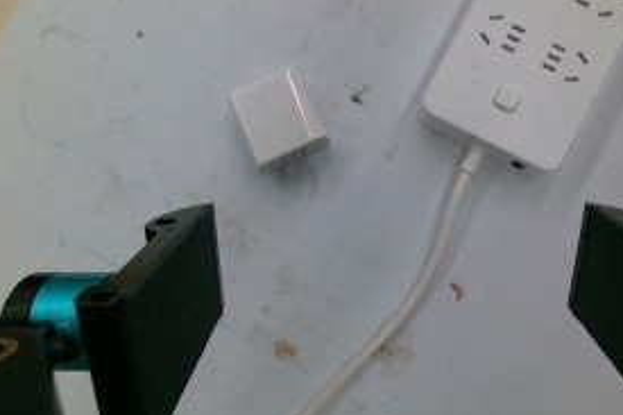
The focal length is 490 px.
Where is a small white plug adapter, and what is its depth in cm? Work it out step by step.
Pixel: (284, 134)
Edge pixels: (245, 136), (310, 105)
Size in pixels = sqrt((310 - 245)^2 + (136 - 105)^2) = 72 px
True size ≈ 4.3 cm
Depth = focal length * true size / size in pixels = 490 * 4.3 / 72 = 29.3 cm
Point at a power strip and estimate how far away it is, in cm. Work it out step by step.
Pixel: (556, 7)
Edge pixels: (472, 4), (605, 72)
Size in pixels = sqrt((605 - 472)^2 + (72 - 4)^2) = 149 px
True size ≈ 8.5 cm
Depth = focal length * true size / size in pixels = 490 * 8.5 / 149 = 28.0 cm
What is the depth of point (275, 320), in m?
0.311
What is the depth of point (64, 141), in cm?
33.0
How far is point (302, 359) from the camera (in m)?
0.308
